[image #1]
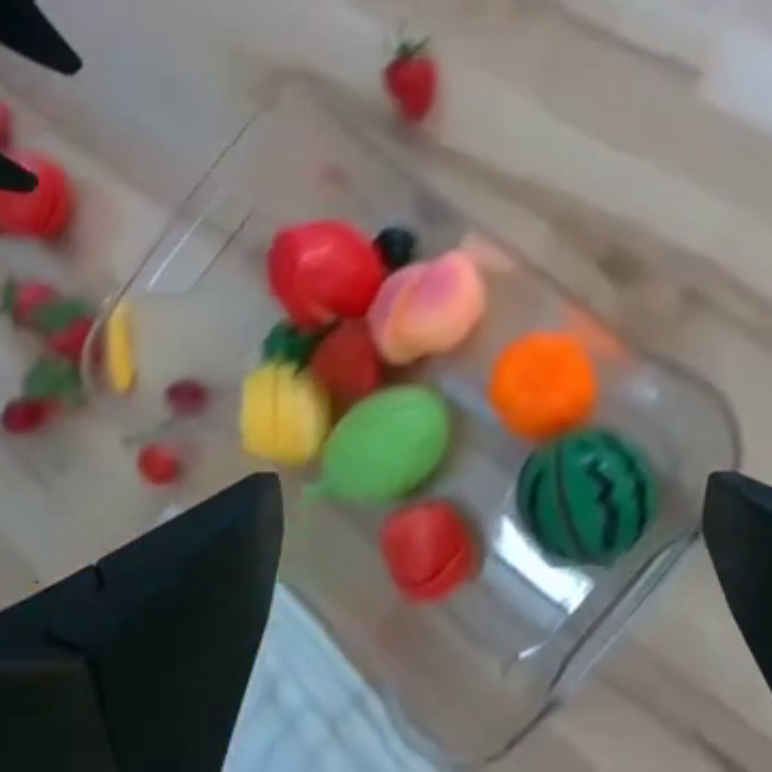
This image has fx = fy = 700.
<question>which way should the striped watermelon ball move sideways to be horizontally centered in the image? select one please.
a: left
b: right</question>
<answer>a</answer>
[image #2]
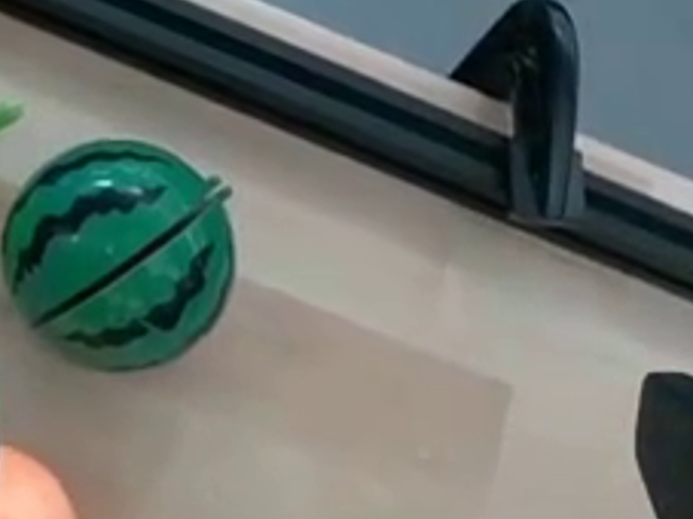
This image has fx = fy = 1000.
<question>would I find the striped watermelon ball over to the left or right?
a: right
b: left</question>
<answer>b</answer>
